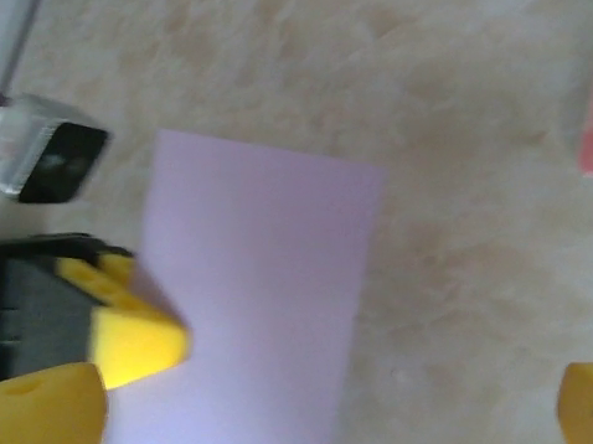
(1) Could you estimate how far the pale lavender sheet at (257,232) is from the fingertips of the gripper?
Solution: It measures 12 centimetres.
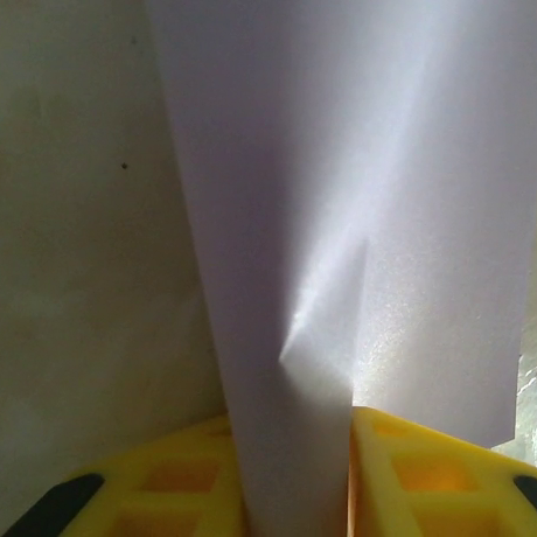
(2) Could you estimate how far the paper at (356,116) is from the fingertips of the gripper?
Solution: It measures 6 centimetres.
